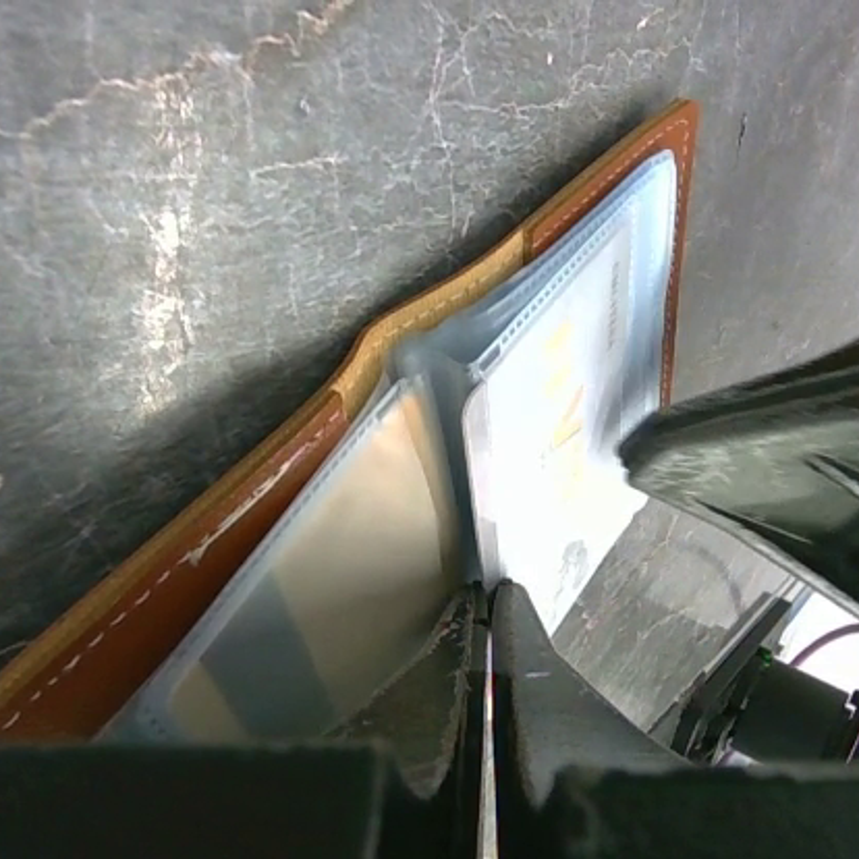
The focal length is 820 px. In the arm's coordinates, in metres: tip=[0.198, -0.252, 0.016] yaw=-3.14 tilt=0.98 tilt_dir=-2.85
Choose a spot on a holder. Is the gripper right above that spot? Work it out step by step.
Holder: pixel (312, 579)
Where the gripper would land: (439, 583)
Gap right in the picture ≈ -0.039 m
Gap up in the picture ≈ 0.035 m
Picture right, in the arm's axes = (cos(yaw), sin(yaw)) = (cos(-3.14), sin(-3.14)) = (-1.000, -0.002)
Picture up, in the arm's axes = (-sin(yaw), cos(yaw)) = (0.002, -1.000)
Move = gap right × picture right + gap up × picture up = -0.039 × (-1.000, -0.002) + 0.035 × (0.002, -1.000) = (0.039, -0.035) m
Goal = tip + move = (0.198, -0.252) + (0.039, -0.035) = (0.237, -0.287) m
Distance to move = √(0.039² + (-0.035)²) = 0.052 m
Lined up (within 0.02 m)? 0.052 ≥ 0.02, so no
